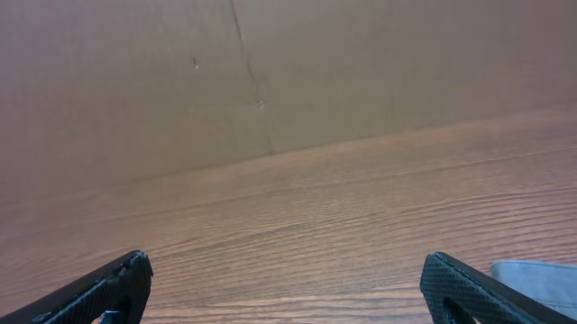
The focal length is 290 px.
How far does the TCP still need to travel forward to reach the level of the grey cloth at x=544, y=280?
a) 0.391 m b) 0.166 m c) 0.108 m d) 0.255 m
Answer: c
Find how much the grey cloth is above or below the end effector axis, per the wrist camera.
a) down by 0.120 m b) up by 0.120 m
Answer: a
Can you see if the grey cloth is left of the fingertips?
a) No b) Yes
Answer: a
